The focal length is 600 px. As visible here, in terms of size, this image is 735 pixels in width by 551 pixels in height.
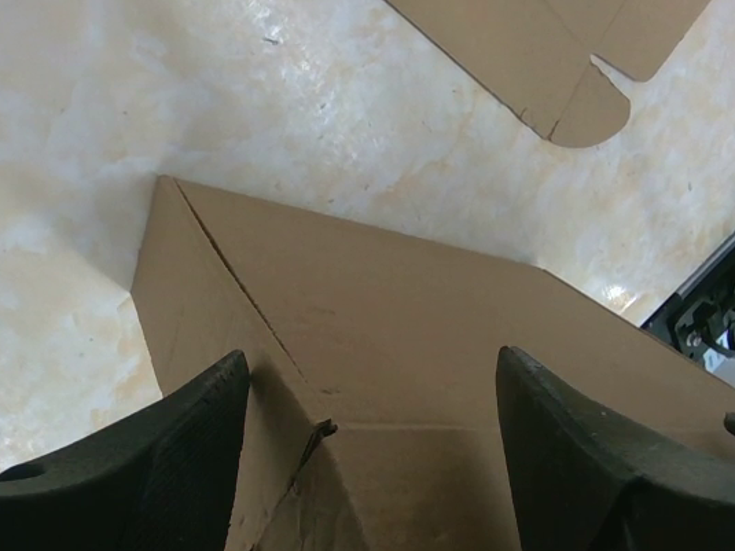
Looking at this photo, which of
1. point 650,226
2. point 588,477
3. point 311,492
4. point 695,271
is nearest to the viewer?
point 588,477

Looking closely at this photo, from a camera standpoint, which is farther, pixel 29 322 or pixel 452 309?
pixel 29 322

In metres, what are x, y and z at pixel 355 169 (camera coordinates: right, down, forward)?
(-0.006, -0.057, 0.321)

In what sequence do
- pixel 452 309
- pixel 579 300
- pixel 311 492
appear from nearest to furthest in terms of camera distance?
pixel 311 492 < pixel 452 309 < pixel 579 300

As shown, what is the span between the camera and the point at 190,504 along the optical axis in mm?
100

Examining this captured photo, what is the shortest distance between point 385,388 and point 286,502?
0.131 feet

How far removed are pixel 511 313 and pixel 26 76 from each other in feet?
0.739

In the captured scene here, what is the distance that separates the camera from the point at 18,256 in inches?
10.08

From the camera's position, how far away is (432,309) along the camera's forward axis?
23.0cm

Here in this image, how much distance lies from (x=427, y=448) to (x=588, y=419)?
47 mm

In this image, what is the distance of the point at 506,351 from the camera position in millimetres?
148

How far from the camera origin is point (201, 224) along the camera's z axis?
8.87 inches

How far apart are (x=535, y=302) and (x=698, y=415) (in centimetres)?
9.7

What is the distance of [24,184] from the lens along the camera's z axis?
24.8 centimetres

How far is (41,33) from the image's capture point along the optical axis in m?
0.234

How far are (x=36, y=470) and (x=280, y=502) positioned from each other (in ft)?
0.209

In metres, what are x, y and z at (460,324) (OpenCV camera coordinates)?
(0.036, 0.019, 0.227)

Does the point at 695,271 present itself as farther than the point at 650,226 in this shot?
Yes

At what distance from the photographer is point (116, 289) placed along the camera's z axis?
28.0 cm

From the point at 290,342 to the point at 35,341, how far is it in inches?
6.79

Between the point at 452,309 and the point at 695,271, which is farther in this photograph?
the point at 695,271

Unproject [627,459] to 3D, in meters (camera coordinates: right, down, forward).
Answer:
(0.036, 0.025, 0.080)

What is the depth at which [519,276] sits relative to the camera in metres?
0.360
